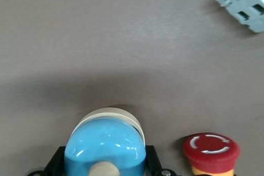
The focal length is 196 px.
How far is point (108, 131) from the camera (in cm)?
12.3
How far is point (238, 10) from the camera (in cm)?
13.6
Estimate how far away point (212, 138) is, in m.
0.155
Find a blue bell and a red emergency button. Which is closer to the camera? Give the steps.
Blue bell: pixel (104, 163), depth ≈ 11.6 cm
Red emergency button: pixel (210, 156), depth ≈ 13.6 cm
Compare the depths: 11.6 < 13.6
Closer to the camera: blue bell
